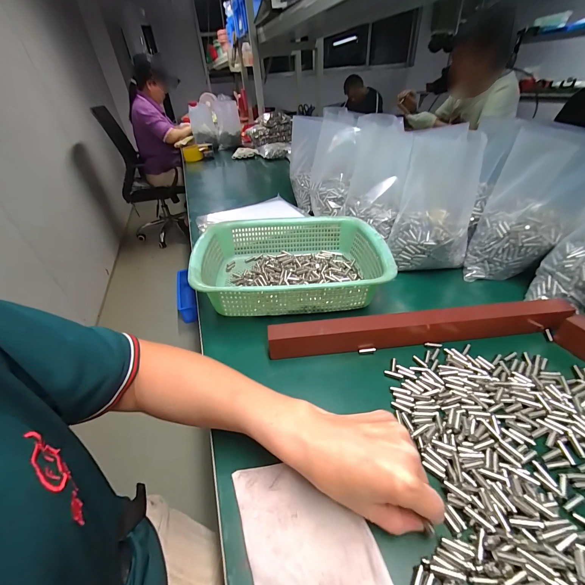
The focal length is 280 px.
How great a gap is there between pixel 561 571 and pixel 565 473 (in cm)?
8.3

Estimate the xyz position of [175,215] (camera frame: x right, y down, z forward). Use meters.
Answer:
(-1.017, -0.663, 2.419)

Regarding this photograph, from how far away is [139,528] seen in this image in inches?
12.77

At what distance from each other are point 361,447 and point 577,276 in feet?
1.29

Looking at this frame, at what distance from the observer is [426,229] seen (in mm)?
475

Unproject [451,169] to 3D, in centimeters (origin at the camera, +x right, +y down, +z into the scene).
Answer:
(26.3, -20.3, 46.0)

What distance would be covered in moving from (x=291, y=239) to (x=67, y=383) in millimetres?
419

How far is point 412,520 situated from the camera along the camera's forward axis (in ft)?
0.68

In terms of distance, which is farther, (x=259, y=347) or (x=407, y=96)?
(x=407, y=96)

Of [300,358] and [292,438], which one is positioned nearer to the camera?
[292,438]

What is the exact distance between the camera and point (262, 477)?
9.87 inches

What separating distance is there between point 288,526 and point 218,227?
0.45 m

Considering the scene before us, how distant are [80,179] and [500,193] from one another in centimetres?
236.8

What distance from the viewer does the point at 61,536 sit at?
156 millimetres

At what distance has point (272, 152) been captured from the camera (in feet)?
4.24

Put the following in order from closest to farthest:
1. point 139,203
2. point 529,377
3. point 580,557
point 580,557 → point 529,377 → point 139,203

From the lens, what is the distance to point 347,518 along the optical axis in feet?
0.73

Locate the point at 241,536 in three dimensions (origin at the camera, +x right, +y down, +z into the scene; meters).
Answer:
(-0.040, 0.192, 0.220)

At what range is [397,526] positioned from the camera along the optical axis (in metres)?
0.20

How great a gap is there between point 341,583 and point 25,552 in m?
0.19

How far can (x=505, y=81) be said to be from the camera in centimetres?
102.0

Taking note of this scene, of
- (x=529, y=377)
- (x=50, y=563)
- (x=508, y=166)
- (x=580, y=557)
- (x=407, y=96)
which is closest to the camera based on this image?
(x=50, y=563)

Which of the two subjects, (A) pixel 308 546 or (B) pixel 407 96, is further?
(B) pixel 407 96
